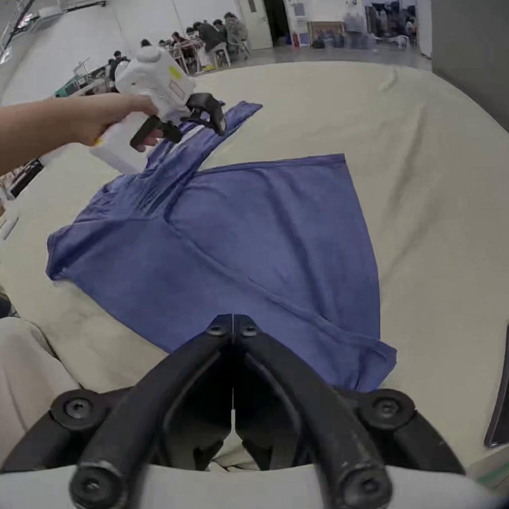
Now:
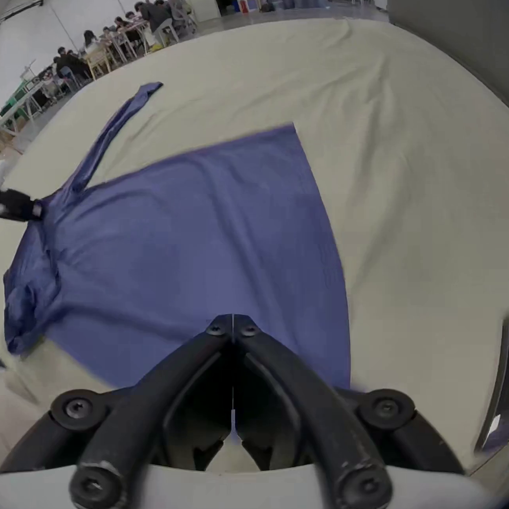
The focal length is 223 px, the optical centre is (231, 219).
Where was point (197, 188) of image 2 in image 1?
[259, 193]
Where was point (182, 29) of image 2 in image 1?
[235, 54]
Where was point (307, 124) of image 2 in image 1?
[355, 156]
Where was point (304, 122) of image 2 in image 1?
[353, 154]
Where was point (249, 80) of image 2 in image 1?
[306, 112]
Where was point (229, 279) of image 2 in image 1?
[283, 267]
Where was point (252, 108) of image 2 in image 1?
[309, 137]
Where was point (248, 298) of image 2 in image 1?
[299, 284]
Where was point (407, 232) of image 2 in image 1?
[430, 249]
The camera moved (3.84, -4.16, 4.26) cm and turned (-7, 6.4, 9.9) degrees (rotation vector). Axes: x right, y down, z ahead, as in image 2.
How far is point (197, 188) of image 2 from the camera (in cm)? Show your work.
Match in image 1: (259, 193)
Lens distortion: small
Corrected for the turn = (259, 193) rotated by (7, -6.4, -9.9) degrees = (227, 163)
Shift in x = 227 − 197 = 30 px
Pixels from centre = 227 − 231 = -4 px
Depth = (focal length × move right − pixels from centre × move ahead) / shift = (223 × 3.84 − (-4) × 4.26) / 30 = (856.32 − (-17.04)) / 30 = 873.36 / 30 = 29.1 cm
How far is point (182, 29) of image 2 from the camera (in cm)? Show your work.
Match in image 1: (235, 54)
Lens distortion: too large to triangulate
Depth ≈ 363.9 cm
